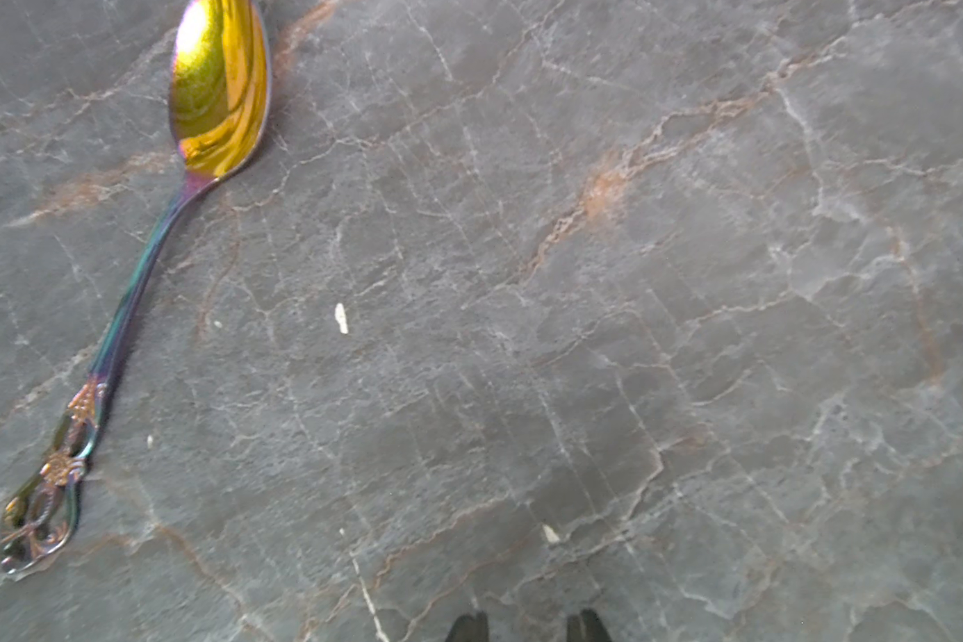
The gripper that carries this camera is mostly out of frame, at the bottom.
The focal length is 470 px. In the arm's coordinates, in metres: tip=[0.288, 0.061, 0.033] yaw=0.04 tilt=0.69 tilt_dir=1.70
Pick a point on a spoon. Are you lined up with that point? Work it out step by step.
Spoon: at (222, 60)
Spot straight below the gripper: (537, 603)
Gap right in the image ≈ -0.092 m
Gap up in the image ≈ 0.139 m
Image right, in the arm's axes = (cos(yaw), sin(yaw)) = (cos(0.04), sin(0.04)) = (0.999, 0.040)
Image up, in the arm's axes = (-sin(yaw), cos(yaw)) = (-0.040, 0.999)
Move = gap right * image right + gap up * image up = -0.092 * (0.999, 0.040) + 0.139 * (-0.040, 0.999) = (-0.097, 0.135) m
Goal = tip + move = (0.288, 0.061) + (-0.097, 0.135) = (0.191, 0.196) m
Length of the move = sqrt((-0.097)^2 + 0.135^2) = 0.166 m
Lined up (within 0.02 m)? 0.166 >= 0.02, so no
